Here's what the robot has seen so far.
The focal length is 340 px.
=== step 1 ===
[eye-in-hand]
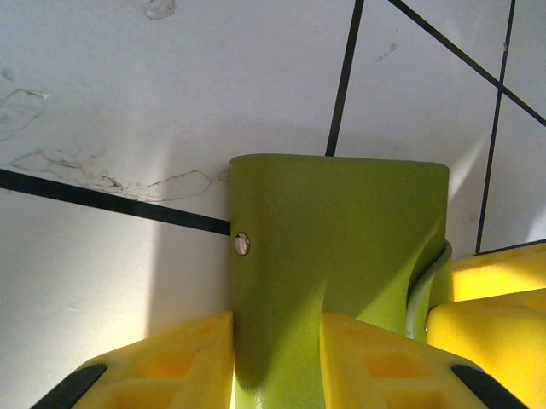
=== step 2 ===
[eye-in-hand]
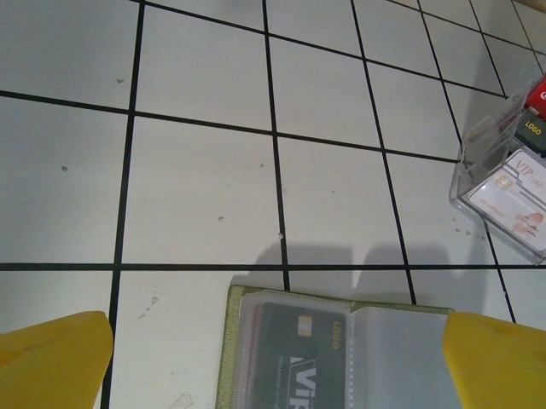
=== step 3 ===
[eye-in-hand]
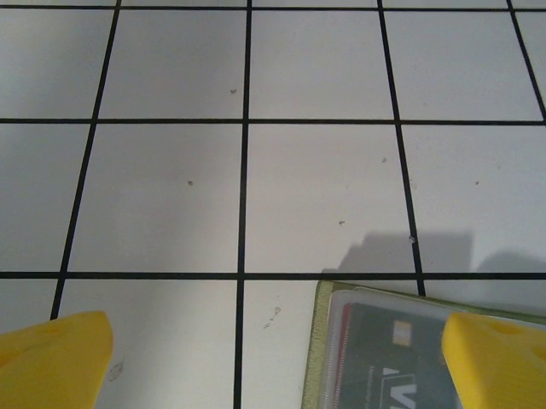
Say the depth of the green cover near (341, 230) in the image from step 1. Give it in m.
0.094
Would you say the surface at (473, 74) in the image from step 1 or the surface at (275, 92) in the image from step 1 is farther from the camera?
surface at (473, 74) in the image from step 1
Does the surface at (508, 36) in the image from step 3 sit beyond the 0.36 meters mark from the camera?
No
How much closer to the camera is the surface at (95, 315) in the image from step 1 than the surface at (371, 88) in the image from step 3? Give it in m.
0.150
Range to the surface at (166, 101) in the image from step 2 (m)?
0.229
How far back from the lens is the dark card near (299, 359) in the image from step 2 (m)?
0.188
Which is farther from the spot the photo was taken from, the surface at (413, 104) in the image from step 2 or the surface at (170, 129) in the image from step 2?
surface at (413, 104) in the image from step 2
